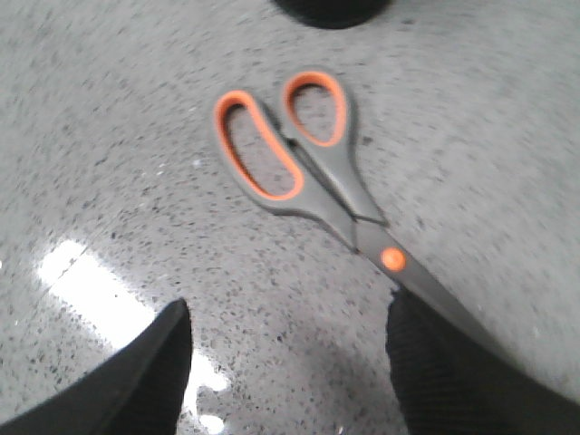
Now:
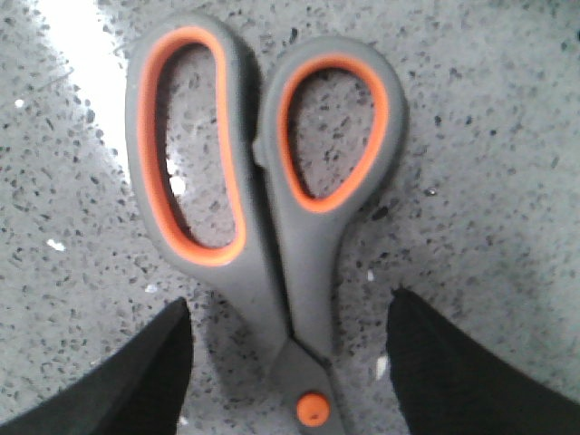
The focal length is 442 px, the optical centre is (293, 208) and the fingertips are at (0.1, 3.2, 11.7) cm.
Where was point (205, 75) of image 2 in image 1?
[243, 120]
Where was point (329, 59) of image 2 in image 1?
[299, 77]
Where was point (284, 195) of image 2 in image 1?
[309, 145]
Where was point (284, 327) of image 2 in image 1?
[347, 213]
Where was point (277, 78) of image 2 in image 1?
[278, 97]
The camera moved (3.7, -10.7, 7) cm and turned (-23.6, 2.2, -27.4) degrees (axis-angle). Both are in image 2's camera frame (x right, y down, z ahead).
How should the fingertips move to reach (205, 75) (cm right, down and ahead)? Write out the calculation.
In image 1: (243, 120)
Lens distortion: small
Corrected for the turn = (243, 120) rotated by (23.6, -2.2, 27.4) degrees = (319, -115)
Shift in y = -115 − 75 = -190 px
Pixels from centre = -115 − 208 = -323 px
Depth = (focal length × move down − pixels from centre × move ahead) ÷ shift = (442 × (-10.7) − (-323) × 7) ÷ (-190) = (-4729.4 − (-2261)) ÷ (-190) = -2468.4 ÷ (-190) = 13.0 cm
Right of the camera = (x − centre x) × depth ÷ focal length = (205 − 293) × 13.0 ÷ 442 = -2.6 cm
Down from the camera = (y − centre y) × depth ÷ focal length = (75 − 208) × 13.0 ÷ 442 = -3.9 cm
From the fingertips = (right, down, depth) − fingertips = (-2.6, -3.9, 13.0) − (0.1, 3.2, 11.7) = (-2.7, -7.1, 1.3) cm
If I closed now, would that point be between the fingertips? no
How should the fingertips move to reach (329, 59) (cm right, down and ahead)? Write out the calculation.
In image 1: (299, 77)
Lens distortion: small
Corrected for the turn = (299, 77) rotated by (23.6, -2.2, 27.4) degrees = (406, -135)
Shift in y = -135 − 59 = -194 px
Pixels from centre = -135 − 208 = -343 px
Depth = (focal length × move down − pixels from centre × move ahead) ÷ shift = (442 × (-10.7) − (-343) × 7) ÷ (-194) = (-4729.4 − (-2401)) ÷ (-194) = -2328.4 ÷ (-194) = 12.0 cm
Right of the camera = (x − centre x) × depth ÷ focal length = (329 − 293) × 12.0 ÷ 442 = 1.0 cm
Down from the camera = (y − centre y) × depth ÷ focal length = (59 − 208) × 12.0 ÷ 442 = -4.0 cm
From the fingertips = (right, down, depth) − fingertips = (1.0, -4.0, 12.0) − (0.1, 3.2, 11.7) = (0.9, -7.2, 0.3) cm
If I closed now, would that point be between the fingertips? no
